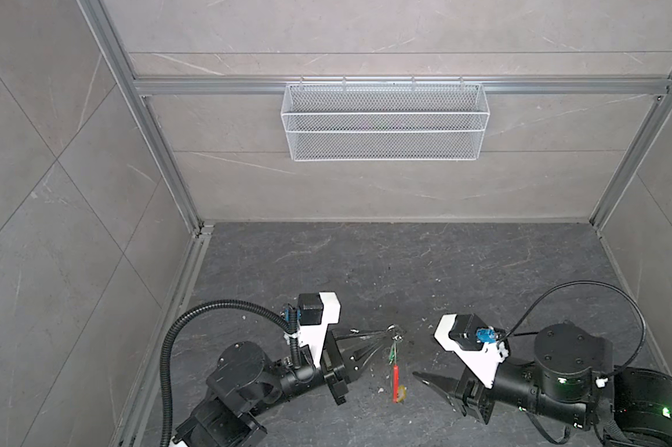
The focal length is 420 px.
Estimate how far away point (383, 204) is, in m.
1.218
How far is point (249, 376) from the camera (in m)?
0.473
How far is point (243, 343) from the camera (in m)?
0.497
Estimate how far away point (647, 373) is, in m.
0.432
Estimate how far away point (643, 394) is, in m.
0.420
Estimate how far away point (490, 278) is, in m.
1.105
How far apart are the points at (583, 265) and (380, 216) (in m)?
0.577
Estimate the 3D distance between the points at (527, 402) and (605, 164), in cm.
87.8
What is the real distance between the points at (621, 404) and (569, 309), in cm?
66.0
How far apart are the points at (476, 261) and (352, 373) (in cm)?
66.6
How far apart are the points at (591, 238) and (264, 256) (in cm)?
92.5
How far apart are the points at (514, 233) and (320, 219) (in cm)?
56.4
